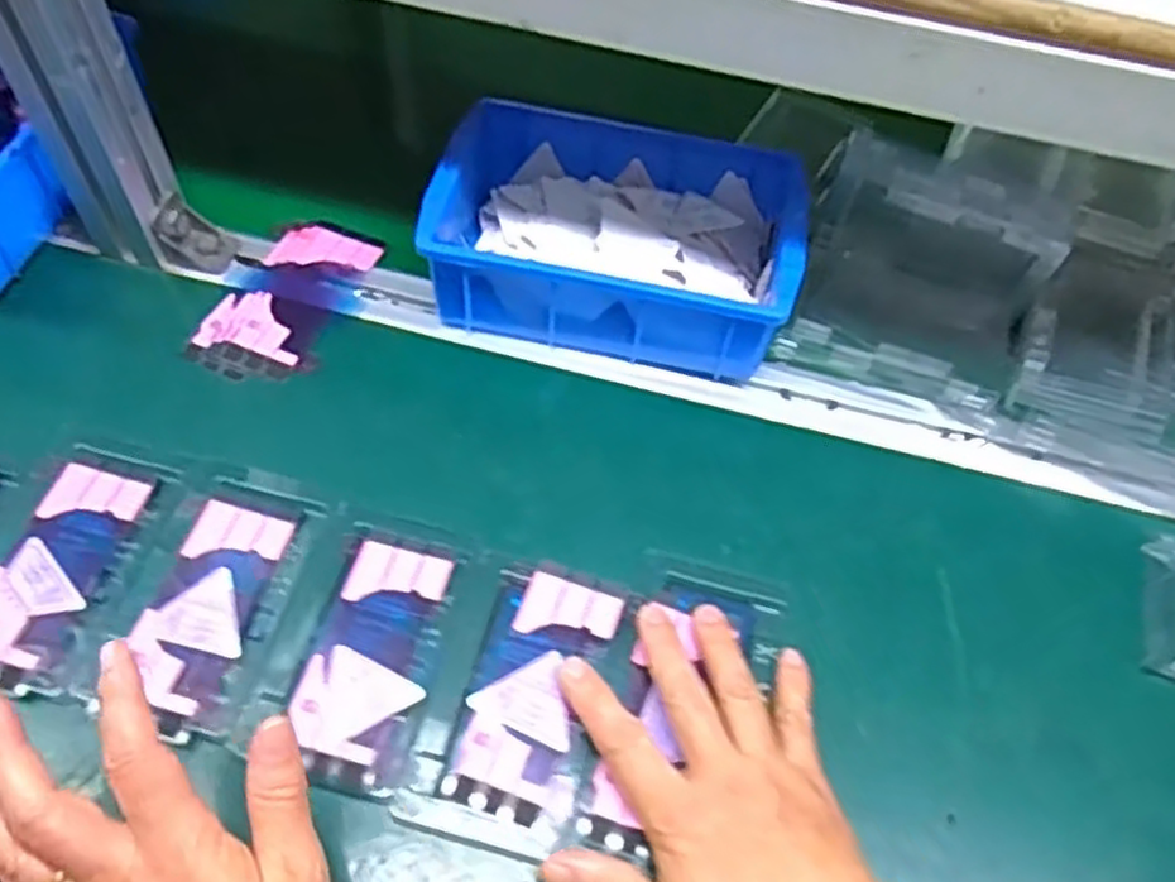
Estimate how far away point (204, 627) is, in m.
0.425
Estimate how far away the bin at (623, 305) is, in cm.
53.7
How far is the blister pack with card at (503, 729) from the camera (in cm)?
41.1
